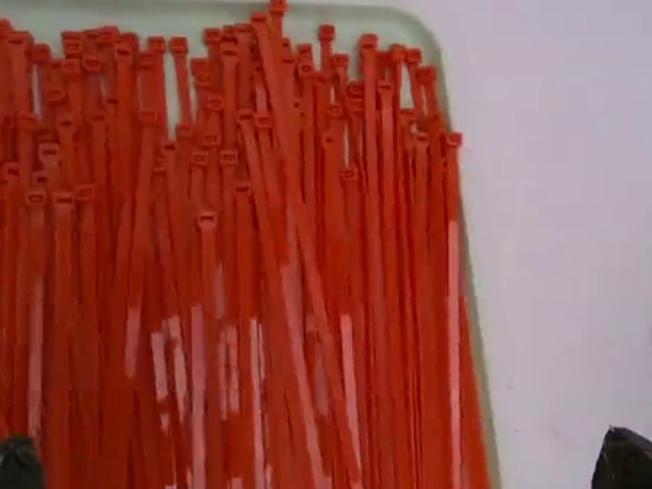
if the hand moves 10 centimeters straight ahead, does it still fall short of the shallow white plastic dish at <41, 13>
Answer yes or no.
yes
teleop check: sideways distance from claw to the shallow white plastic dish at <41, 13>?
14.1 centimeters to the left
Teleop question: on the wrist feed, do I drive up or down to aim at the shallow white plastic dish at <41, 13>?
up
